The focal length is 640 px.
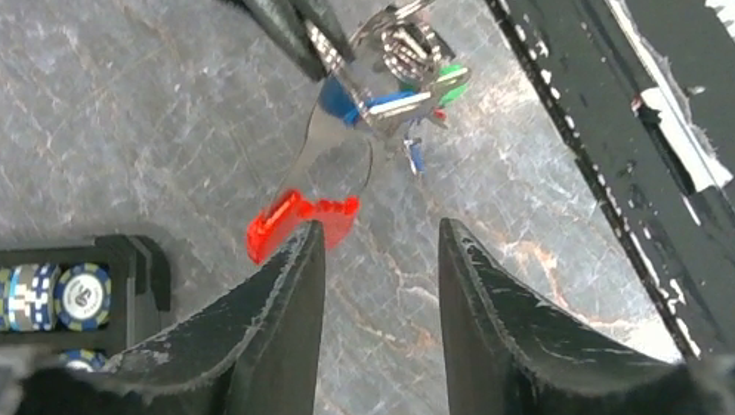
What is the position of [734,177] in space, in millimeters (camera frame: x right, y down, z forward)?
(221, -18, 376)

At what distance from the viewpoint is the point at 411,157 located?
407 millimetres

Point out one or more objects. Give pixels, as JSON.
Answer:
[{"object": "keys", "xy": [401, 74]}, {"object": "fob", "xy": [268, 228]}]

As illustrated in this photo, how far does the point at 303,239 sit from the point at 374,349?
0.297 metres

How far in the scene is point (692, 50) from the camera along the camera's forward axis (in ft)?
1.259

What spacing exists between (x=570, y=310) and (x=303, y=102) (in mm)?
219

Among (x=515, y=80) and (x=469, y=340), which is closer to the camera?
(x=469, y=340)

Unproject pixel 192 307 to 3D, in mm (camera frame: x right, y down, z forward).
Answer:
(-117, 67, 441)

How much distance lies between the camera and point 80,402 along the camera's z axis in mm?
40

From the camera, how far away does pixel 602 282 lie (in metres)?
0.391

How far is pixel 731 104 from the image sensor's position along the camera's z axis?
37.8 centimetres

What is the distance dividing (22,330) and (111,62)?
0.193m

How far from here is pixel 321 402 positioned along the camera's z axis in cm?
42.1

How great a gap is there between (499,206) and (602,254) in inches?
2.73

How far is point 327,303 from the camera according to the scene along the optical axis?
423 millimetres

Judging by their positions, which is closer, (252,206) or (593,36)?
(593,36)

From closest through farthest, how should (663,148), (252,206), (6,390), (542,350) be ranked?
(6,390), (542,350), (663,148), (252,206)

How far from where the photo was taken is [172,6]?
1.504ft
